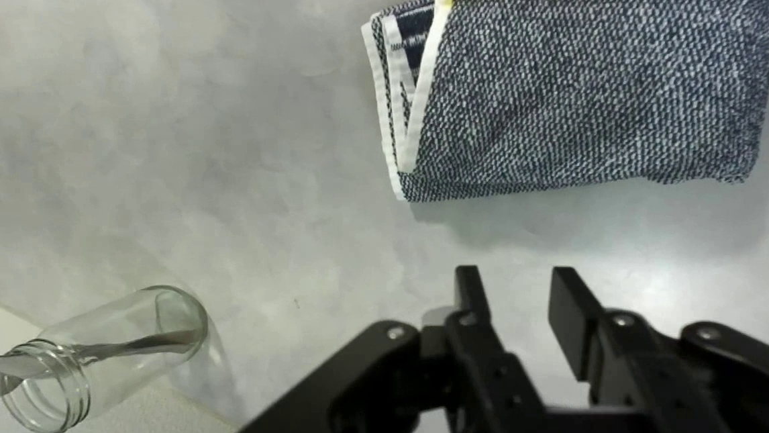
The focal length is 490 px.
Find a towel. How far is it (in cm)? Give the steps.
Pixel: (544, 94)
Edges: (376, 101), (766, 101)
Apparent size = 766 - 376 = 390 px
Actual size: about 23.0 cm
Depth = focal length * actual size / apparent size = 490 * 23.0 / 390 = 28.9 cm
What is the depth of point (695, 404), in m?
0.09
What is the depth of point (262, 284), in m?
0.44
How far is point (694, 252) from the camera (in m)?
0.33
